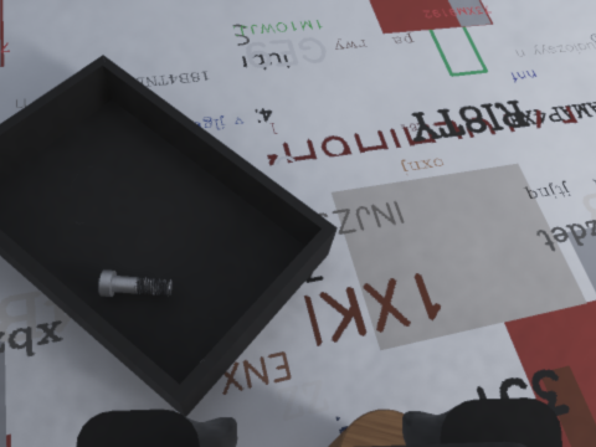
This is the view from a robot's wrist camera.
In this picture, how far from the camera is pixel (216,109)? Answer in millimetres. Approx. 344 mm.
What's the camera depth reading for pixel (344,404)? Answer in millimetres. Approx. 268 mm.
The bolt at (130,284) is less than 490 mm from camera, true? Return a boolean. True
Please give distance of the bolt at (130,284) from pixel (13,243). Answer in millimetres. Approx. 53 mm.
